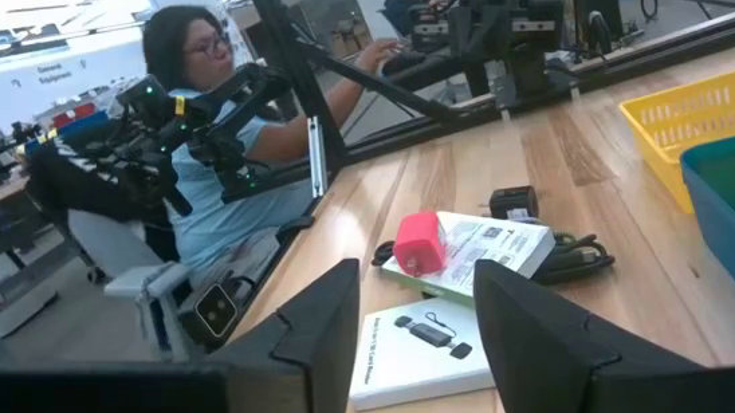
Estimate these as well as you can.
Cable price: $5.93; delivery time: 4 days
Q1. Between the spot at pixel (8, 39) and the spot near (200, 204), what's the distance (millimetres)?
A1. 3700 mm

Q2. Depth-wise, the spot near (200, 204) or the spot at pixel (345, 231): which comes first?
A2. the spot at pixel (345, 231)

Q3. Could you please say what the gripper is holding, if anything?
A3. It doesn't appear to be holding anything

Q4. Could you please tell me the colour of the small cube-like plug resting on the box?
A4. Pinkish red

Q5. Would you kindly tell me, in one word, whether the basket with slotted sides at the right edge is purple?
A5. Yellow

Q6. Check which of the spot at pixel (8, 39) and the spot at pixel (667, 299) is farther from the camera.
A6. the spot at pixel (8, 39)

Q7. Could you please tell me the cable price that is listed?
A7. The listed cable price is $5.93.

